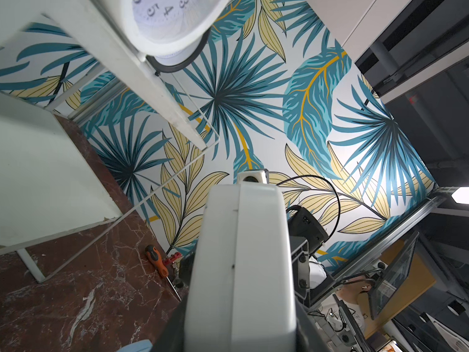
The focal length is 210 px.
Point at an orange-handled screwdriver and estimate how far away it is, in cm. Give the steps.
Pixel: (152, 252)
Edge pixels: (147, 246), (167, 275)
Apparent size = sqrt((167 - 147)**2 + (275 - 246)**2) = 35 px
Real size ~ 10.3 cm
Distance from the camera = focal length * real size / apparent size = 210 * 10.3 / 35 = 61.8 cm
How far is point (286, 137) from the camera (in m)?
0.772
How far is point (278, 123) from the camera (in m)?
0.772
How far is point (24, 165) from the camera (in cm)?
23.1
